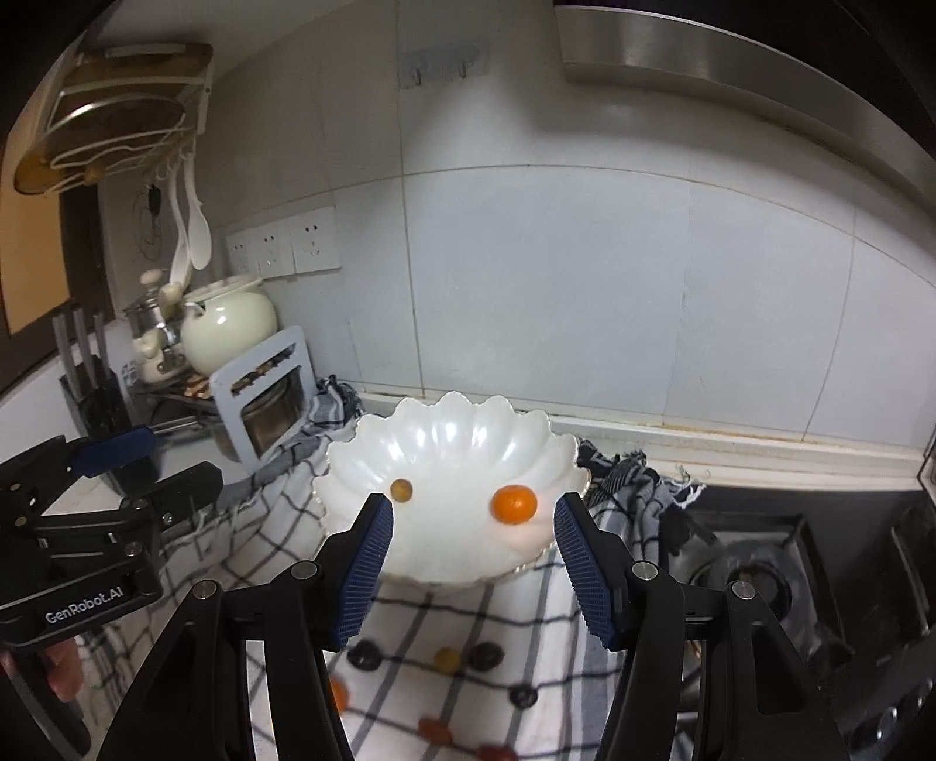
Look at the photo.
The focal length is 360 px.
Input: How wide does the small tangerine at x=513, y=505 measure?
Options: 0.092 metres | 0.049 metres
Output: 0.049 metres
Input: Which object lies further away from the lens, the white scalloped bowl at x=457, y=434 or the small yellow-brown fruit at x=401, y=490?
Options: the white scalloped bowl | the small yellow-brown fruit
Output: the white scalloped bowl
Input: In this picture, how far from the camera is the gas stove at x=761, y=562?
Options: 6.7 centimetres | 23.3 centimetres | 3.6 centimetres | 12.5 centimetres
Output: 23.3 centimetres
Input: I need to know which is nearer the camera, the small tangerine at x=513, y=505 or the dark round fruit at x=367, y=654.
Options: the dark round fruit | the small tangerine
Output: the dark round fruit
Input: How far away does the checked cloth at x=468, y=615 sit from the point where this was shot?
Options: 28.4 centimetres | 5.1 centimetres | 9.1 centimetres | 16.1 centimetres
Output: 28.4 centimetres
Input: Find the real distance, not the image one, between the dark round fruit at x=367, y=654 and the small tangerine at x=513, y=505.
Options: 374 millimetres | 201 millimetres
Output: 201 millimetres
